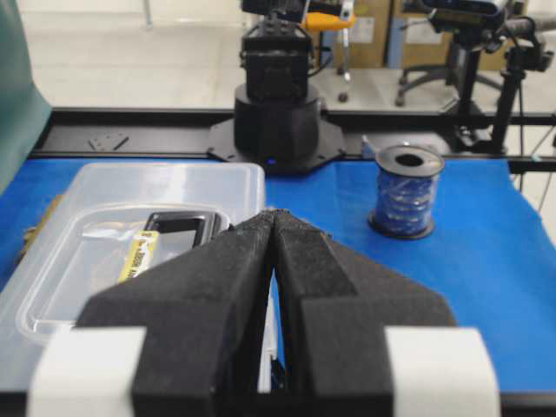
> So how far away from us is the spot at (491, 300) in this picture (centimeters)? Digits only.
9.7
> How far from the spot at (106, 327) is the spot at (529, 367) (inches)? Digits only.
2.6
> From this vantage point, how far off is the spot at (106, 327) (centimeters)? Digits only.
6.0
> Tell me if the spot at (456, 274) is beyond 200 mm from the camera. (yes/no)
No.
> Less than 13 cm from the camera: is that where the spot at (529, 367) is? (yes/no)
Yes.
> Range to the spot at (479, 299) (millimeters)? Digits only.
102
